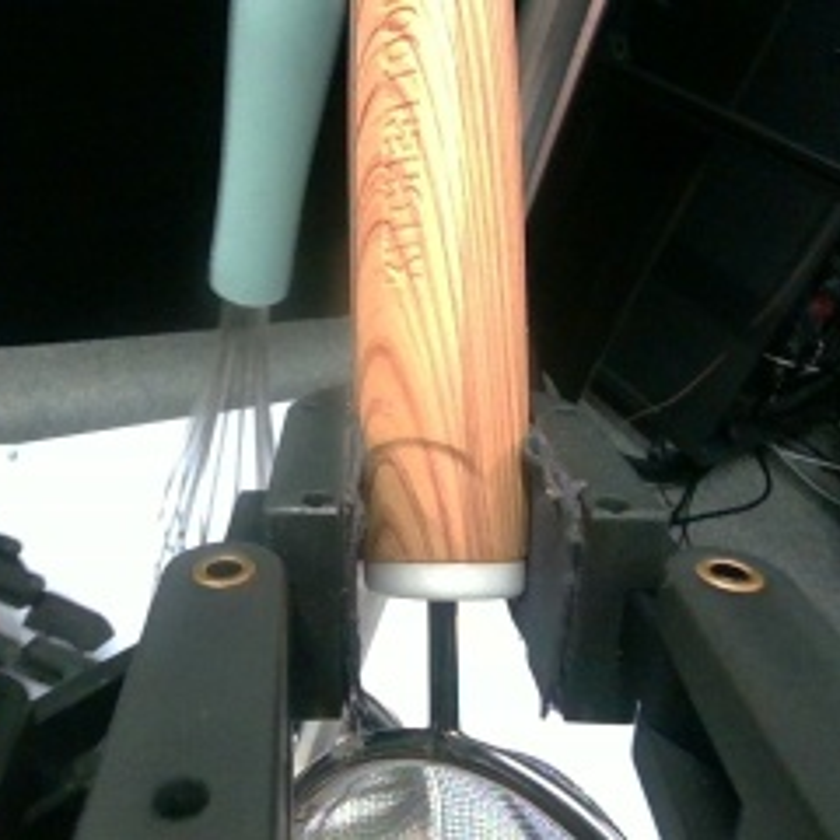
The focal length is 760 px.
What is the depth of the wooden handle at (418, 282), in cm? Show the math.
True span ~ 2.2 cm
Edge pixels: (356, 284), (523, 281)
Span in pixels = sqrt((523 - 356)**2 + (284 - 281)**2) = 167 px
Distance = focal length * true span / span in pixels = 760 * 2.2 / 167 = 10.0 cm
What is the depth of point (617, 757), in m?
0.43
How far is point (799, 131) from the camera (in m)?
1.23
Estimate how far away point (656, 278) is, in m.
1.61
